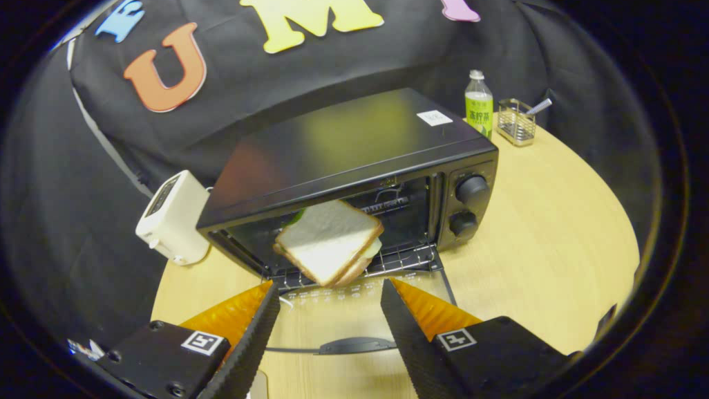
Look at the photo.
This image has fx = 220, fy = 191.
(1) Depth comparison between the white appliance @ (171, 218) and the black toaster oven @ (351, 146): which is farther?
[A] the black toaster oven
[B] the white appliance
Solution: [B]
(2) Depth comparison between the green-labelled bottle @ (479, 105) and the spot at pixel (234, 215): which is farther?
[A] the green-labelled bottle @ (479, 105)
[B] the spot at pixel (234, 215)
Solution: [A]
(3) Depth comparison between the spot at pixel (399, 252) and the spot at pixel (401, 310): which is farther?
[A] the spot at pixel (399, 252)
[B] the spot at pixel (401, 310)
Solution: [A]
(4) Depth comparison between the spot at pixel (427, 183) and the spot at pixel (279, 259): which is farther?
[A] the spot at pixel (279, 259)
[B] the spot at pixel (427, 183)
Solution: [A]
